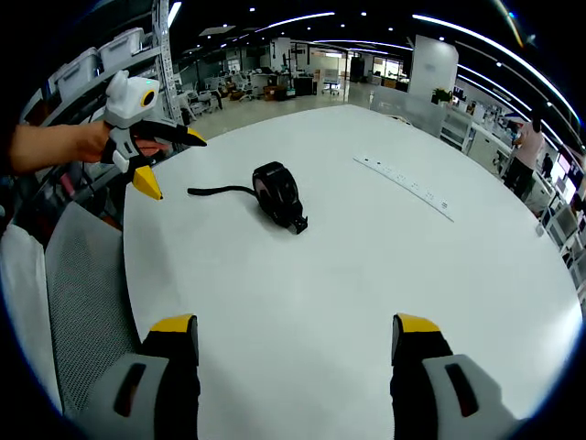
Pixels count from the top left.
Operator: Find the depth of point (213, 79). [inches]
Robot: 147.9in
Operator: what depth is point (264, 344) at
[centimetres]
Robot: 19.1cm
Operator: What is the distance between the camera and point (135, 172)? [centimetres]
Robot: 16.3cm
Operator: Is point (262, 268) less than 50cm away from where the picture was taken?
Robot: Yes
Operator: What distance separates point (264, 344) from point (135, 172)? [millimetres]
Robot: 250mm
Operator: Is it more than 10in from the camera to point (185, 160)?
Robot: Yes
